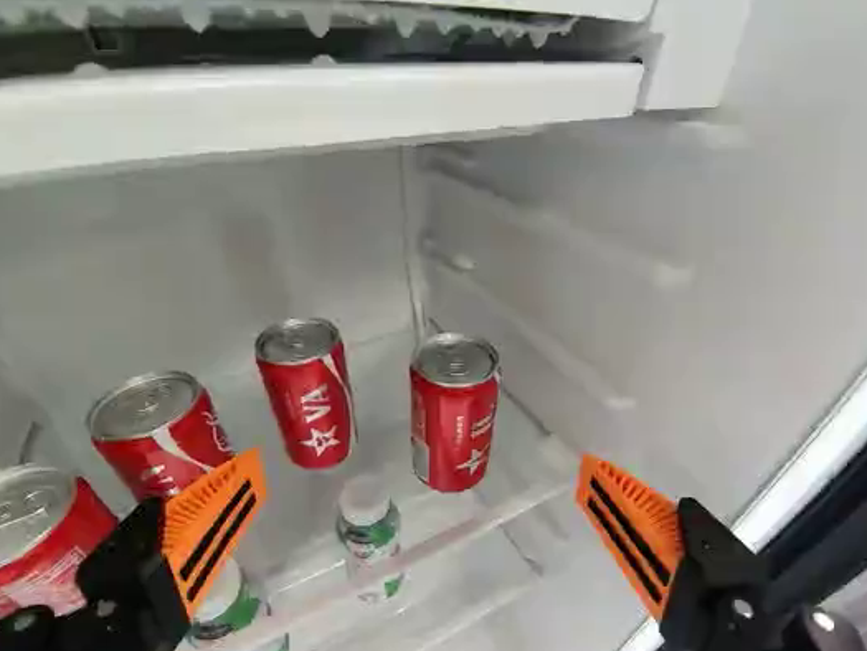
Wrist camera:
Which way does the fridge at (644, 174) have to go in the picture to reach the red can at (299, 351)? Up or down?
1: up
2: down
2
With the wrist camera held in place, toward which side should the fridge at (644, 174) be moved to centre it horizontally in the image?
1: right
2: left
2
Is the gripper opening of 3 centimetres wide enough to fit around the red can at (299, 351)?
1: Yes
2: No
2
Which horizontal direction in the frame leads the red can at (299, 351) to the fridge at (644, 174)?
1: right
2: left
1
